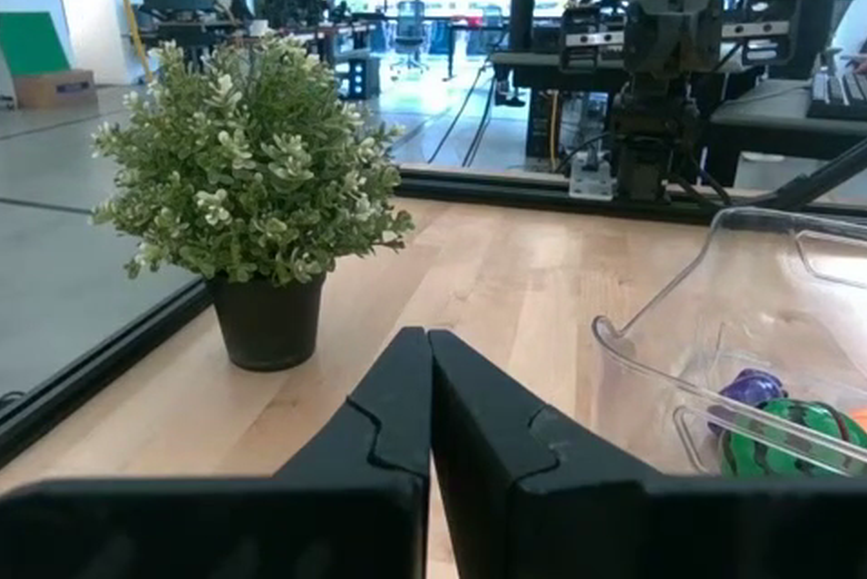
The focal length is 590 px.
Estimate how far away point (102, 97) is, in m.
5.44
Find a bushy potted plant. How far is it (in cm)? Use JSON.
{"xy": [258, 173], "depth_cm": 31.5}
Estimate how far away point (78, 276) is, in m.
2.60
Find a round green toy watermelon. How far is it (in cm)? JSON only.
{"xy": [750, 460], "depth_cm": 22.3}
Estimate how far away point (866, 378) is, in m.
0.40
